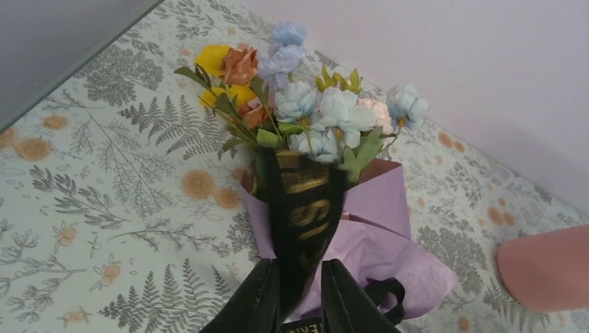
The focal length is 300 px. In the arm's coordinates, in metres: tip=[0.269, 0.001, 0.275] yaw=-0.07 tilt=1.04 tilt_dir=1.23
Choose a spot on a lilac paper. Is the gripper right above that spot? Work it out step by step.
Lilac paper: at (373, 246)
Going straight down, the gripper lands at: (194, 324)
Gap right in the image ≈ 0.154 m
Gap up in the image ≈ 0.069 m
Image right, in the arm's axes = (cos(yaw), sin(yaw)) = (cos(-0.07), sin(-0.07)) = (0.998, -0.070)
Image up, in the arm's axes = (-sin(yaw), cos(yaw)) = (0.070, 0.998)
Move = gap right × image right + gap up × image up = 0.154 × (0.998, -0.070) + 0.069 × (0.070, 0.998) = (0.159, 0.058) m
Target = tip + move = (0.269, 0.001) + (0.159, 0.058) = (0.428, 0.059) m
Distance to move = √(0.159² + 0.058²) = 0.169 m
Lined up (within 0.02 m)? 0.169 ≥ 0.02, so no
